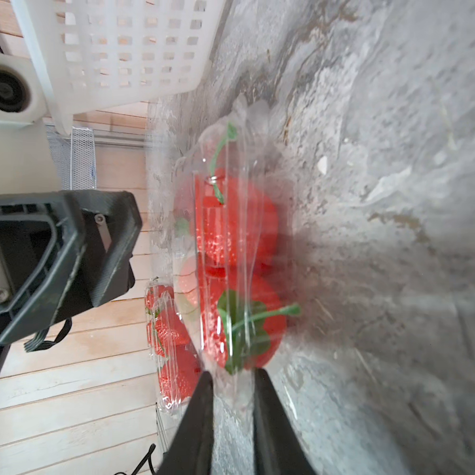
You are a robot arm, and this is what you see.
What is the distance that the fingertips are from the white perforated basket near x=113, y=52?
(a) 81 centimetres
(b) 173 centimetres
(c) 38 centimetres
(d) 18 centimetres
(d)
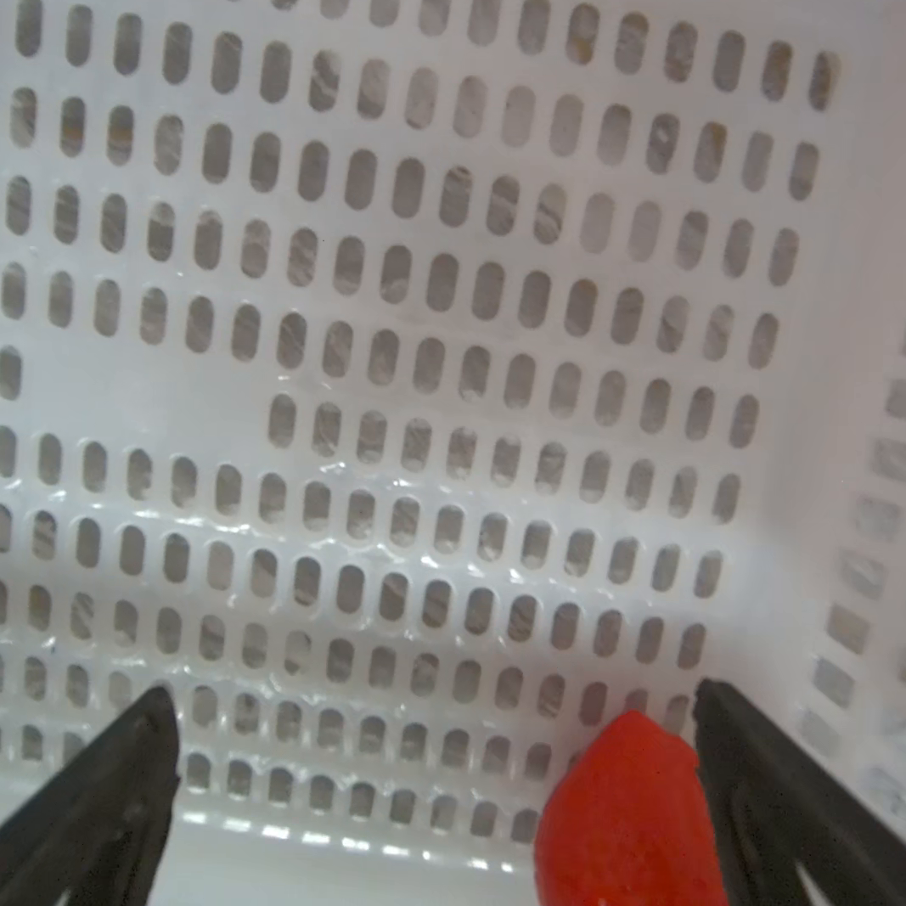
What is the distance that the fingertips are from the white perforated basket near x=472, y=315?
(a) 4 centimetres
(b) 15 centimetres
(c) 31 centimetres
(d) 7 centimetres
(d)
